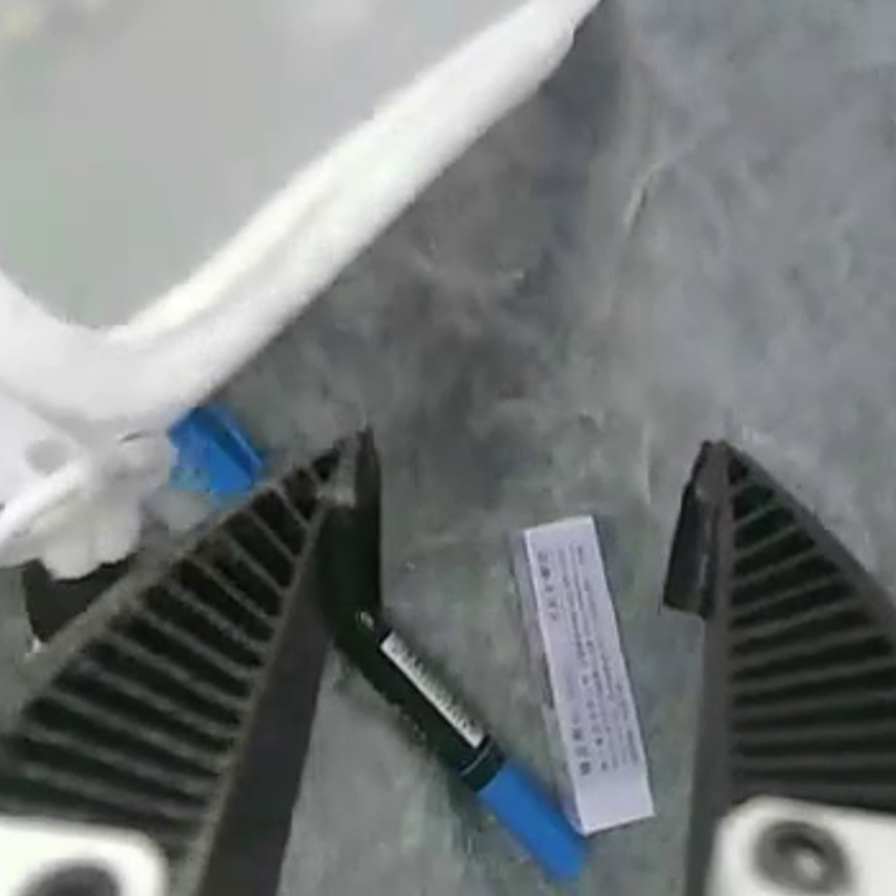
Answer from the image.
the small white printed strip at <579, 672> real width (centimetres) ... 1.9
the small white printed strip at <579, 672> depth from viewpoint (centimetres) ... 24.8
